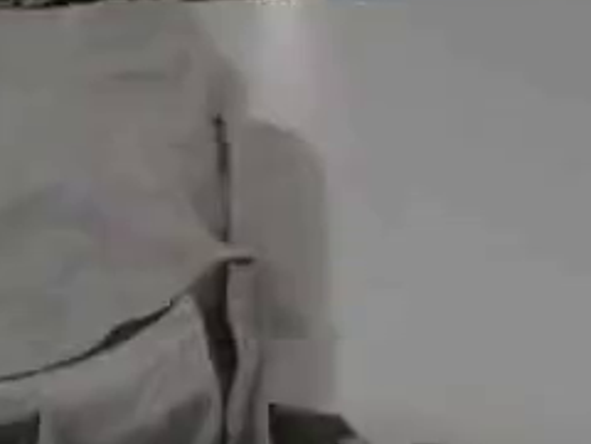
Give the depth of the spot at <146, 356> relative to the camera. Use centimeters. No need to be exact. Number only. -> 26
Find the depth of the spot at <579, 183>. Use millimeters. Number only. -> 366
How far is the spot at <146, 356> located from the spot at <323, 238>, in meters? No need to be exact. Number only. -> 0.10
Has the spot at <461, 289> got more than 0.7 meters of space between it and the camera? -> Nope
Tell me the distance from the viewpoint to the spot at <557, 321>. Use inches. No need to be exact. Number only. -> 12
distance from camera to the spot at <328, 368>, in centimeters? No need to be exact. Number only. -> 27
